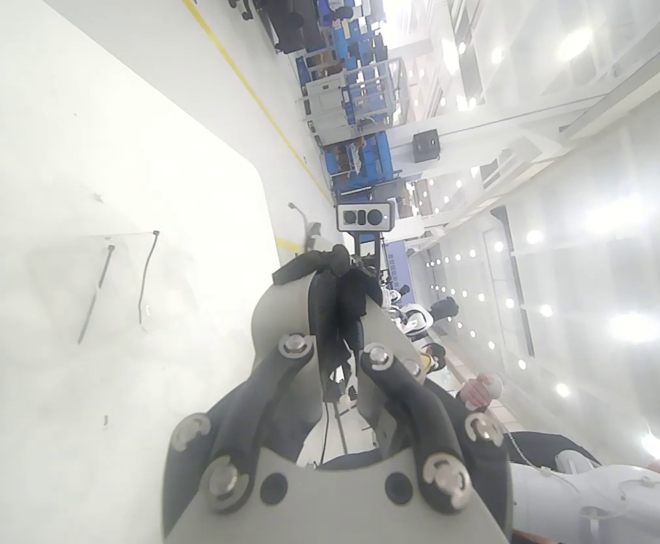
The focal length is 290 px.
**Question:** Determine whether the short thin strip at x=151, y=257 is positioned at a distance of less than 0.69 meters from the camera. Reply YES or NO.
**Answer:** YES

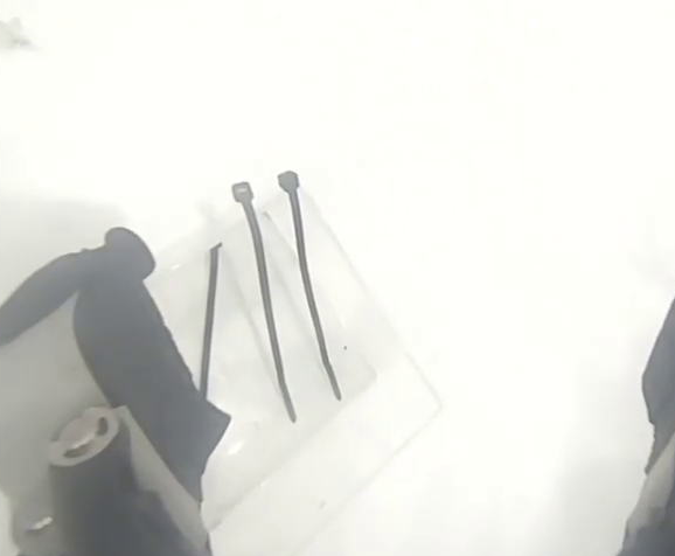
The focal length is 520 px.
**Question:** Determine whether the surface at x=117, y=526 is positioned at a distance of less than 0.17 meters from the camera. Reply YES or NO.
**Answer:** YES

